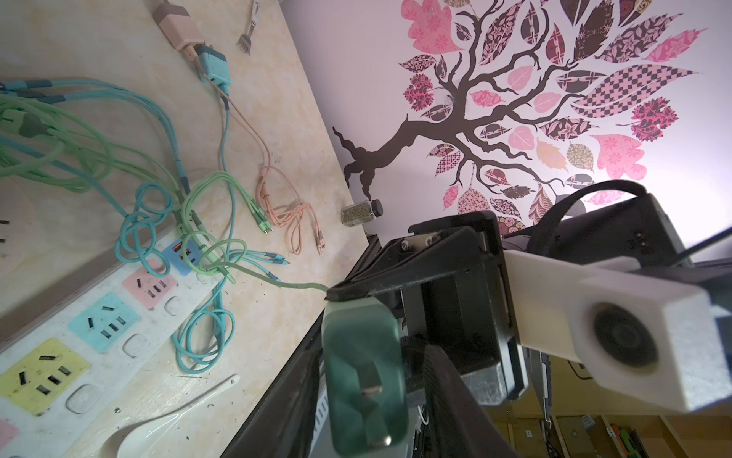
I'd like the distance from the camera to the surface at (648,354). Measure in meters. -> The distance between the lens and the surface at (648,354) is 0.081 meters.
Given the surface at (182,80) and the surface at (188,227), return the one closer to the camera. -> Weighing the surface at (182,80) against the surface at (188,227) for camera distance, the nearer is the surface at (188,227).
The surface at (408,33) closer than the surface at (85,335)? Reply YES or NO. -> NO
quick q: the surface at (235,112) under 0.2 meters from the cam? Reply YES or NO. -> NO
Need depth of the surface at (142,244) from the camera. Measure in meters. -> The z-distance from the camera to the surface at (142,244) is 0.277 meters.
